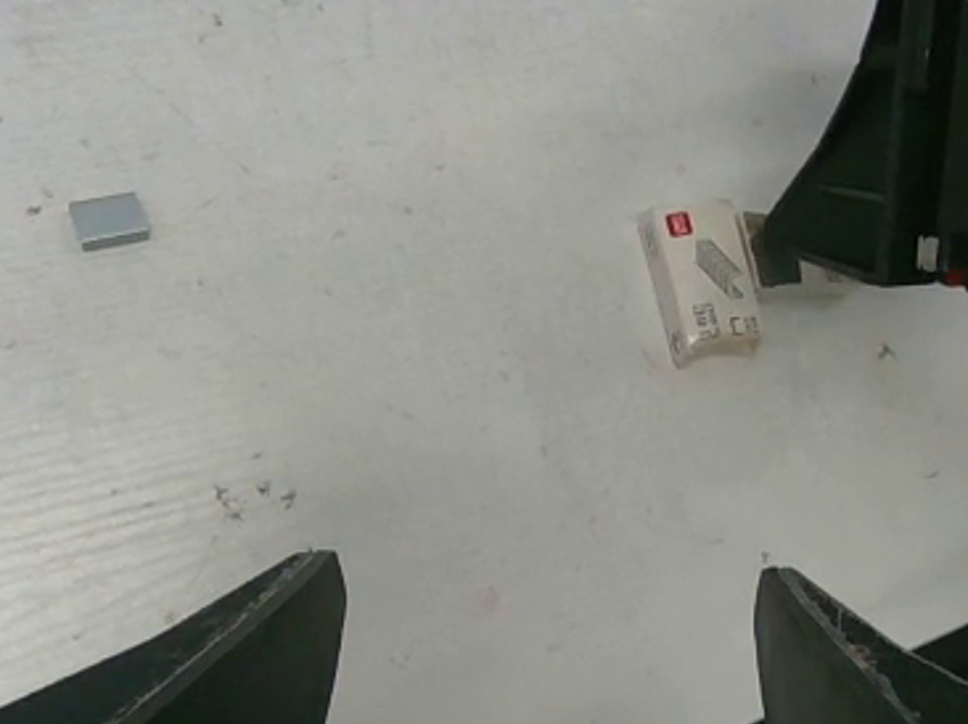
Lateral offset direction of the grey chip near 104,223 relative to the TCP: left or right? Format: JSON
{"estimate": "left"}
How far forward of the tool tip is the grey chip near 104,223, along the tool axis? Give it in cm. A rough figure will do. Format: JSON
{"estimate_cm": 16}
